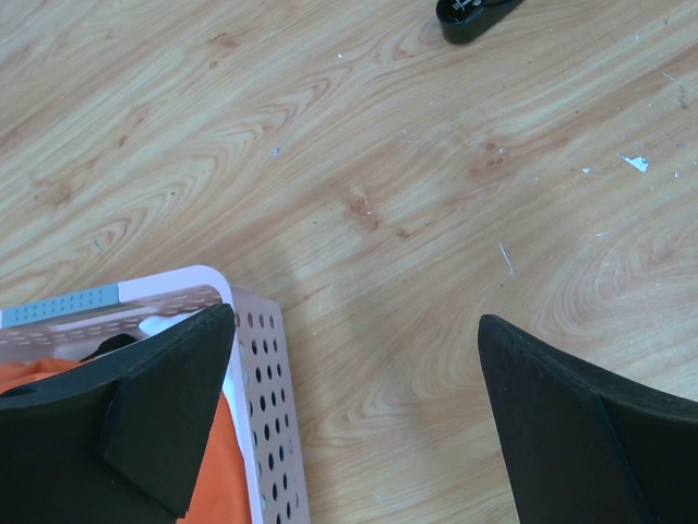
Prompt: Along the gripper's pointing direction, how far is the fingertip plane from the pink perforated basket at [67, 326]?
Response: Roughly 5.0 cm

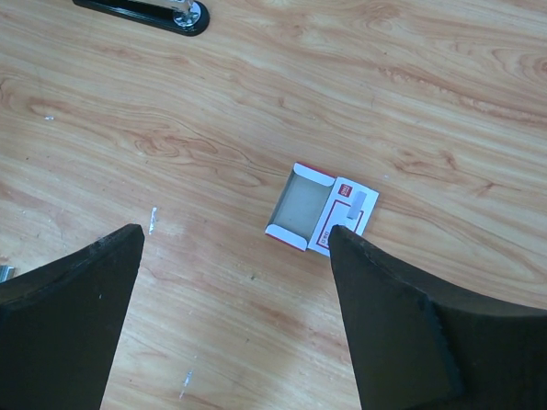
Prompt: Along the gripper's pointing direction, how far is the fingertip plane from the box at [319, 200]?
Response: Roughly 11.6 cm

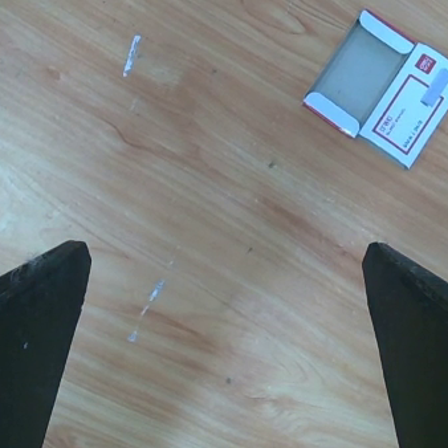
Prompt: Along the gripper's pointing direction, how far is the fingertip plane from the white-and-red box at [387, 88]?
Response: Roughly 17.0 cm

